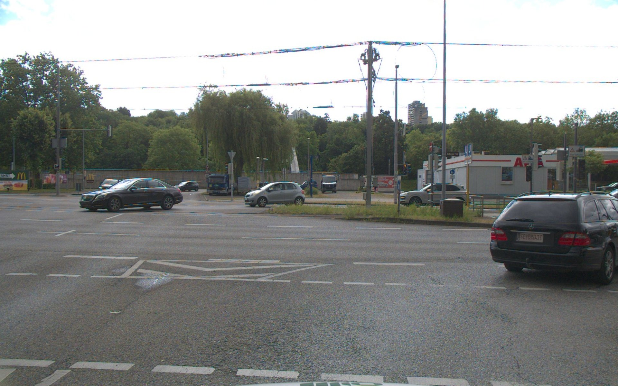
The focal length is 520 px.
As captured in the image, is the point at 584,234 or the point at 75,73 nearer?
the point at 584,234

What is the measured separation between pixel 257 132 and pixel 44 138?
2508 cm

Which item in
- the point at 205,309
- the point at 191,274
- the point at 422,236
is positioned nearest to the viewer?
the point at 205,309

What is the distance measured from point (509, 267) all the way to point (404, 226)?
9138mm

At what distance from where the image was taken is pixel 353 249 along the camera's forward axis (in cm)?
1264

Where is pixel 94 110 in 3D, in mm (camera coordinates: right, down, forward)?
(-28391, -9824, 67259)

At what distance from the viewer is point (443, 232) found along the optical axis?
16863 millimetres

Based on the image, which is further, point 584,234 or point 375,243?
point 375,243

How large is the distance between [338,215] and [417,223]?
15.0ft

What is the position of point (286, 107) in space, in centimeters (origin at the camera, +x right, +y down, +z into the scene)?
(-423, -1195, 7893)

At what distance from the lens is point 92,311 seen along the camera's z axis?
20.8 feet

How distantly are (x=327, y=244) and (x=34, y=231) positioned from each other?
8.74 meters

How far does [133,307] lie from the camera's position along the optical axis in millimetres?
6532

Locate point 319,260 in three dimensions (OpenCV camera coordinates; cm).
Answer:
(11, 141, 1089)

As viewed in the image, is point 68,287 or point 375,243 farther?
point 375,243

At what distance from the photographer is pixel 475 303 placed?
715cm

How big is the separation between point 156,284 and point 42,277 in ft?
6.58

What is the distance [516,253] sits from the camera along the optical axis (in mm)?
8556

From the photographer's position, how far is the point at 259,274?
29.8ft

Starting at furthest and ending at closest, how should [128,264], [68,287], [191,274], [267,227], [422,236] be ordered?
[267,227], [422,236], [128,264], [191,274], [68,287]

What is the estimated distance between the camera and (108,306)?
6.65m

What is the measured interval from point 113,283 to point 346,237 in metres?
8.08

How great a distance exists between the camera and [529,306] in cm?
700
